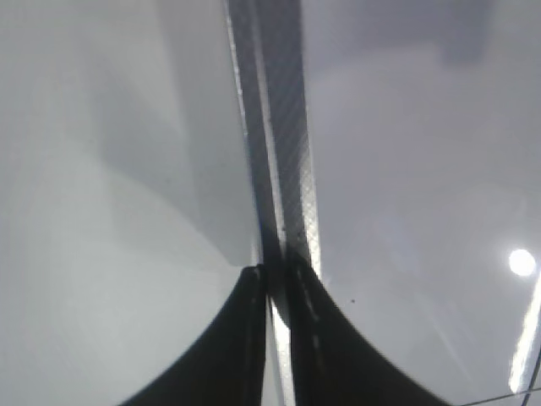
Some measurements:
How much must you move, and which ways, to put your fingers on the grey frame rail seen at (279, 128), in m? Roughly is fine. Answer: left by 0.00 m, up by 0.05 m, forward by 0.02 m
